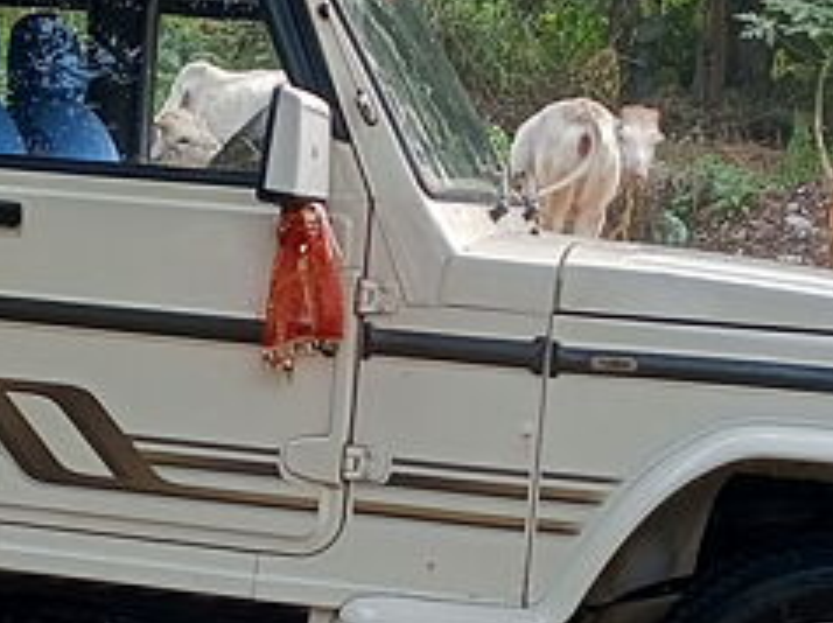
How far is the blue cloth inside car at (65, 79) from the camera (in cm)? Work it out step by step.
Opposite edges: (25, 14), (75, 162)
Real size ≈ 35.3 cm
Apparent size = √((75 - 25)² + (162 - 14)²) = 156 px
Focal length ≈ 2220 px
Distance from the camera = focal length × real size / apparent size = 2220 × 35.3 / 156 = 502.3 cm
